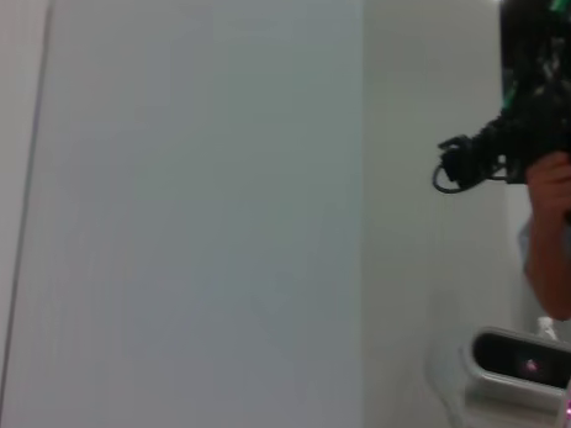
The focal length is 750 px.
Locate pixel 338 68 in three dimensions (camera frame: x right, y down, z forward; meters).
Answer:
(0.062, -0.172, 0.877)

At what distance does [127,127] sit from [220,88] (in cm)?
11.4

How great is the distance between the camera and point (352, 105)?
86.8cm

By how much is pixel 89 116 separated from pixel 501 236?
3.296 ft

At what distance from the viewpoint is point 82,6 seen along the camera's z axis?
87.8 cm

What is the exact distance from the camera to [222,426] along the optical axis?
0.792 m

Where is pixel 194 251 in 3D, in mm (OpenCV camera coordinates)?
(-100, 40, 825)

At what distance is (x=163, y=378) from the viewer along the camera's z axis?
2.620 feet

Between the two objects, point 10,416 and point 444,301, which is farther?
point 444,301

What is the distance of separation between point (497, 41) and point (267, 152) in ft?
3.475

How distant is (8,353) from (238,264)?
25.4 centimetres

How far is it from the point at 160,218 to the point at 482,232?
933mm

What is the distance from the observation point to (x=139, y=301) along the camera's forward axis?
0.813m

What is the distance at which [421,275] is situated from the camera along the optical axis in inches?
61.36

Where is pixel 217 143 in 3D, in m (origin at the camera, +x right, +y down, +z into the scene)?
(-0.077, -0.080, 0.851)

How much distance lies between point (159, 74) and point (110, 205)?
0.162 m

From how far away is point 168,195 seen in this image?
836 millimetres

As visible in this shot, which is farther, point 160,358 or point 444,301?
point 444,301

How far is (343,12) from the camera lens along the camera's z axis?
0.892 metres

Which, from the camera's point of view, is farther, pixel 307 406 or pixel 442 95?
pixel 442 95

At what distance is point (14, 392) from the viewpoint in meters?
0.789
